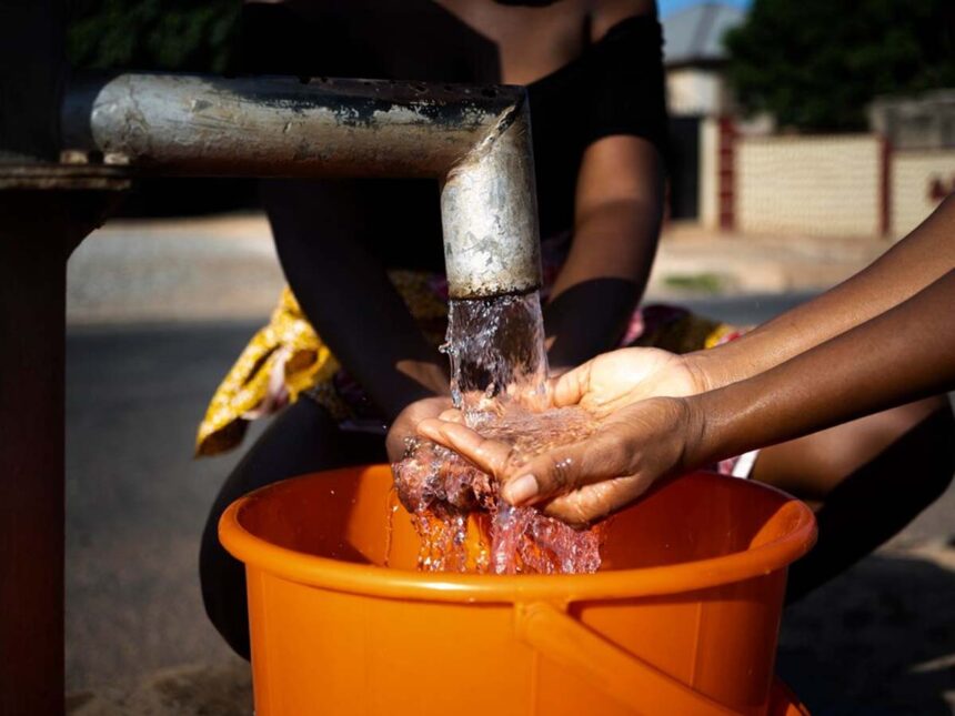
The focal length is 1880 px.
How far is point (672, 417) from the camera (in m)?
1.06
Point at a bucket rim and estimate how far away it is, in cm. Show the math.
Location: (512, 585)
Endpoints: (223, 545), (796, 558)
Size in the image = √((796 − 223)² + (558 − 545)²) = 573 px
Actual size ≈ 30.0 cm
Distance from the camera = focal length × actual size / size in the image = 1880 × 30.0 / 573 = 98.4 cm
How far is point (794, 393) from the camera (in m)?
1.07
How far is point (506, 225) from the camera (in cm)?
105.9
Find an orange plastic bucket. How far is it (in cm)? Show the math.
Location: (516, 625)
Endpoints: (250, 607), (778, 607)
Size in the image = 778 − 250 = 528 px
Actual size ≈ 28.6 cm
Distance from the camera = focal length × actual size / size in the image = 1880 × 28.6 / 528 = 101.8 cm
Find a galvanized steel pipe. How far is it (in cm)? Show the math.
Location: (338, 148)
Endpoints: (68, 91), (534, 191)
Size in the image = √((534 − 68)² + (191 − 91)²) = 477 px
Actual size ≈ 25.4 cm
Distance from the camera = focal length × actual size / size in the image = 1880 × 25.4 / 477 = 100.1 cm
